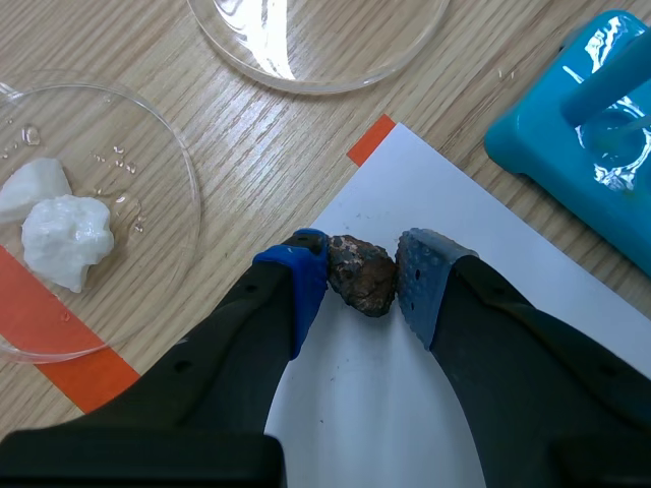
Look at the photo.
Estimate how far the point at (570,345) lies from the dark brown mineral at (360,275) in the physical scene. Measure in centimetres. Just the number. 6.0
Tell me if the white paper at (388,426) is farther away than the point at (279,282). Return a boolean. True
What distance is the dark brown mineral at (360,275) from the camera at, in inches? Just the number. 4.8
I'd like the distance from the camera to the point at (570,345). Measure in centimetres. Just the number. 7.4
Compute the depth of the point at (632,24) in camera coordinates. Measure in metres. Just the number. 0.119
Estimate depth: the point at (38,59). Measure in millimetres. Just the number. 137
